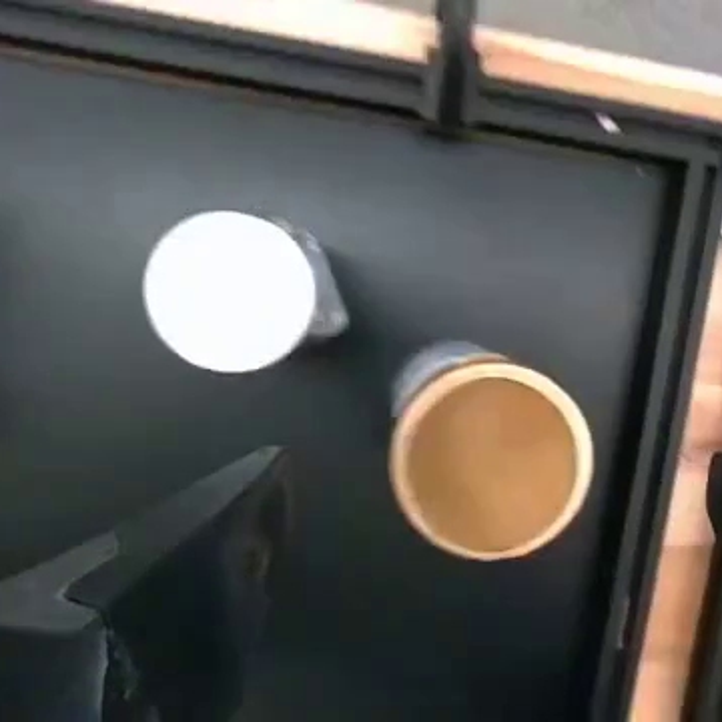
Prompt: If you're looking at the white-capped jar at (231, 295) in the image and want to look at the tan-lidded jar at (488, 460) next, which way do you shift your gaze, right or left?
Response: right

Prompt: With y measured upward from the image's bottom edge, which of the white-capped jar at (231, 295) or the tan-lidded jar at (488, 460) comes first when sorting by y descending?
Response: the white-capped jar

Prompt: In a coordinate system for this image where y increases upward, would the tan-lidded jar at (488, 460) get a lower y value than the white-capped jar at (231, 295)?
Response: yes

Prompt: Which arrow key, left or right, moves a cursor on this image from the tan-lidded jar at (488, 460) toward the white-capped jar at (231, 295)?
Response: left

